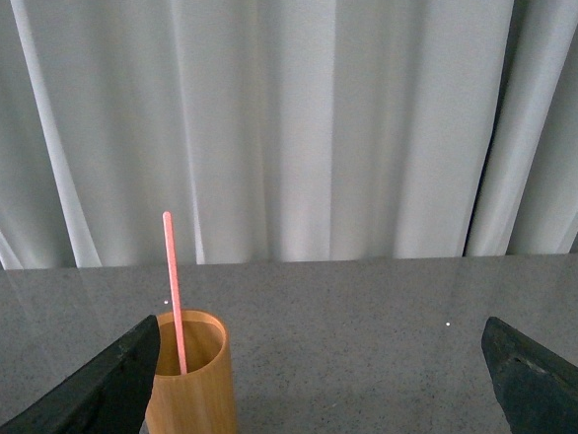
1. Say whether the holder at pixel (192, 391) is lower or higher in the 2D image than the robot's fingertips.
lower
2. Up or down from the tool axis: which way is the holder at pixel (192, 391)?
down
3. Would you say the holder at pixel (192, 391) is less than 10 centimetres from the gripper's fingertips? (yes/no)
no
